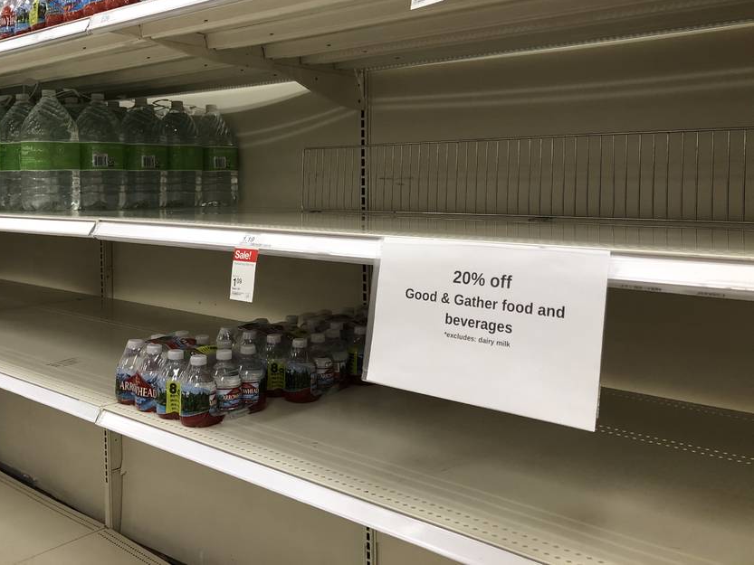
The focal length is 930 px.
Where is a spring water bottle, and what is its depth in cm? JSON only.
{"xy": [49, 156], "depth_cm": 208.1}
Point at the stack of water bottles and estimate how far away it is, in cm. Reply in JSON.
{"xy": [55, 155], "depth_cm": 208.6}
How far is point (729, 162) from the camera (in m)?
1.476
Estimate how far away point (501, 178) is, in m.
1.683
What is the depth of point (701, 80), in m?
1.500
